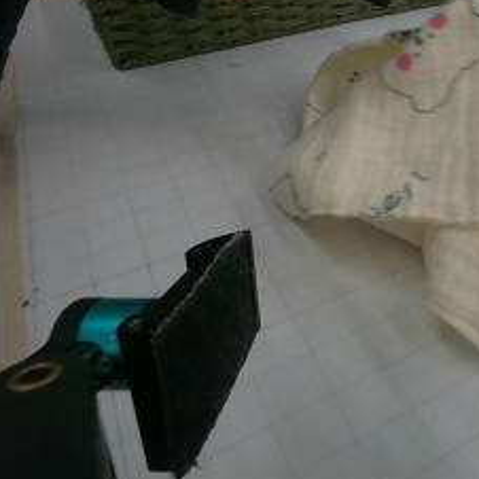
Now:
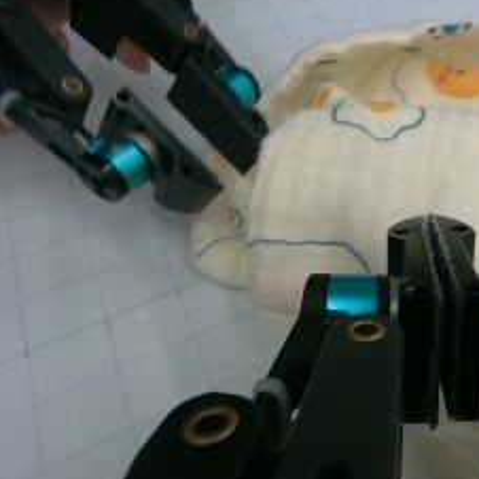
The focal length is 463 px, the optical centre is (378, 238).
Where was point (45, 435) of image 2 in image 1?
hidden
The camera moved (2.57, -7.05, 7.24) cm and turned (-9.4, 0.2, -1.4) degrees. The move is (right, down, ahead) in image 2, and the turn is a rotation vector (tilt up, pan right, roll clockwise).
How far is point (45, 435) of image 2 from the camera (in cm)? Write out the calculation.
In image 1: hidden, so can't triangulate
Depth ≈ 13.3 cm
